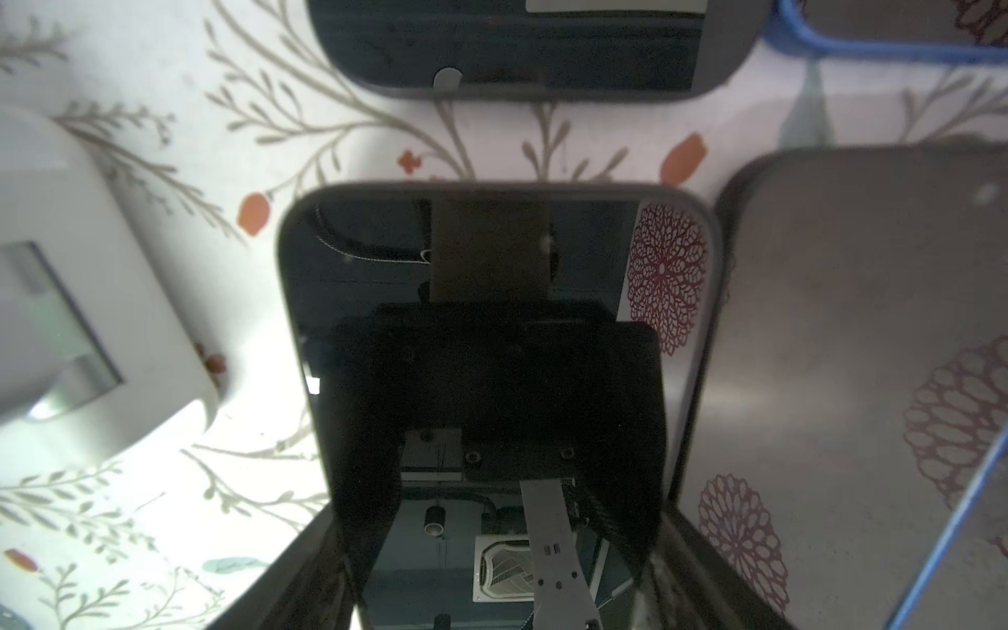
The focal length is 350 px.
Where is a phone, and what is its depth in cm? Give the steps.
Pixel: (520, 49)
Opposite edges: (323, 49), (749, 49)
Size in pixels = 749 - 323 = 426 px
Actual size ~ 6.9 cm
Depth = focal length * actual size / size in pixels = 350 * 6.9 / 426 = 5.7 cm
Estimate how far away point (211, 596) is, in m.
0.109
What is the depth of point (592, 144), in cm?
6.7
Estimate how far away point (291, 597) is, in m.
0.063
